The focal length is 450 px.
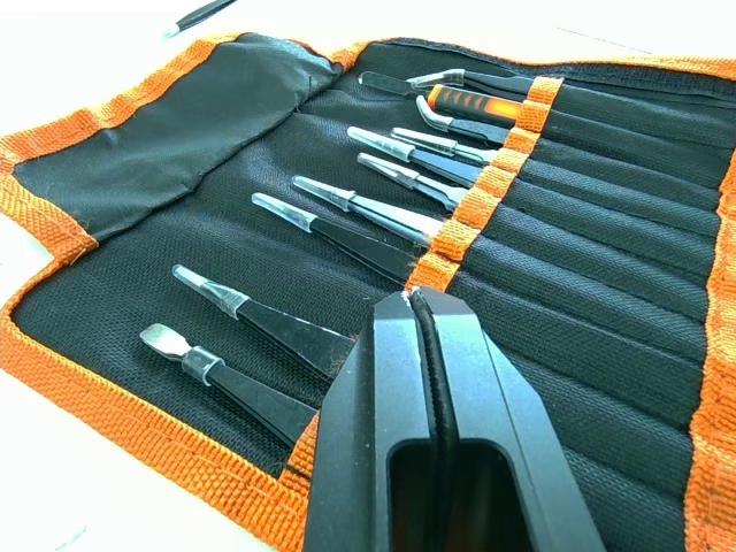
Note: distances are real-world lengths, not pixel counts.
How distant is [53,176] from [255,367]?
4.46 inches

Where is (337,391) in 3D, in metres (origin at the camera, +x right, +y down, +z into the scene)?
(-0.005, 0.017, 0.067)

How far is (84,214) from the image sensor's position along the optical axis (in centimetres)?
14.5

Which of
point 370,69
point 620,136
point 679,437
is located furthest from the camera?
point 370,69

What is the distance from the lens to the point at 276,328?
119 millimetres

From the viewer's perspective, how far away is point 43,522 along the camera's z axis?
0.095 meters

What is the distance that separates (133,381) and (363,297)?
0.062 meters

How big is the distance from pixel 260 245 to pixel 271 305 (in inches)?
0.92

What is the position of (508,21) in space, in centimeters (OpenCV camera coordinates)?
(8.0, -14.7, 26.1)

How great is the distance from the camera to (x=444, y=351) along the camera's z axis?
70 mm

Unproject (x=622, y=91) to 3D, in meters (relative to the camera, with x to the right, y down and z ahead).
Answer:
(0.101, -0.074, 0.180)

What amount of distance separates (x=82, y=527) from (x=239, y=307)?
0.188ft

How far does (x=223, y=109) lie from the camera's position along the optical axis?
0.182m

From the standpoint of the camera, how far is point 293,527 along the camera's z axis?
91mm

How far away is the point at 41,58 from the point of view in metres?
0.251

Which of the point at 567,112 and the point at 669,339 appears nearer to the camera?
the point at 669,339

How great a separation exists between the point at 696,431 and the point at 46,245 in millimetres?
180

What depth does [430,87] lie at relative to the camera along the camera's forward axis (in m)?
0.193

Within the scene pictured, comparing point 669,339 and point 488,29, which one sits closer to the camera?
point 669,339

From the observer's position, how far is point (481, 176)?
0.151 m

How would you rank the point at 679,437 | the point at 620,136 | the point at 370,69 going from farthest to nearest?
the point at 370,69
the point at 620,136
the point at 679,437

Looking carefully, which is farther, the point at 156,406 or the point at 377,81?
the point at 377,81

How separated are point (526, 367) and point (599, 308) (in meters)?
0.027
